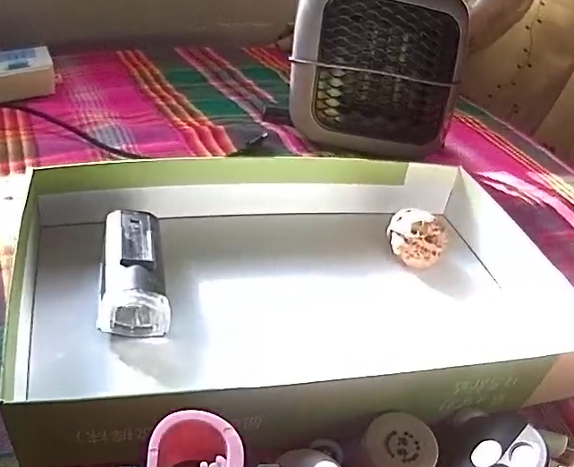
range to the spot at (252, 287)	0.250 metres.
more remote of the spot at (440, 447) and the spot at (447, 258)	The spot at (447, 258).
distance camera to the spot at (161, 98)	0.440 metres.
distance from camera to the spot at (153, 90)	0.454 metres.
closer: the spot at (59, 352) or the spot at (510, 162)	The spot at (59, 352).
